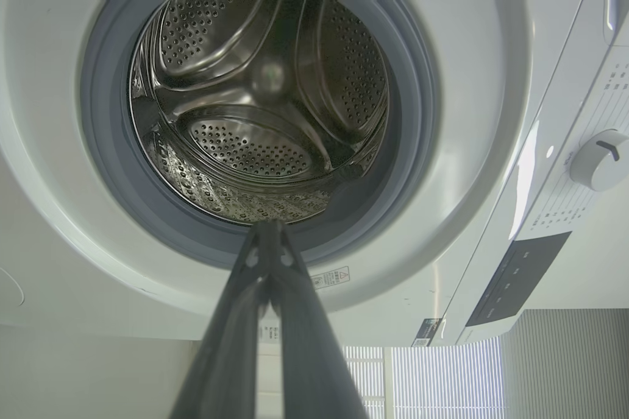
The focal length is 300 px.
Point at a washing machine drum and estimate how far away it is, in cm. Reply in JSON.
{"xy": [258, 122], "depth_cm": 66.8}
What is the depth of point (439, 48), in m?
0.246
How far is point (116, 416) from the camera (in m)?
0.886
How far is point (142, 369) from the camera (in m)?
1.050
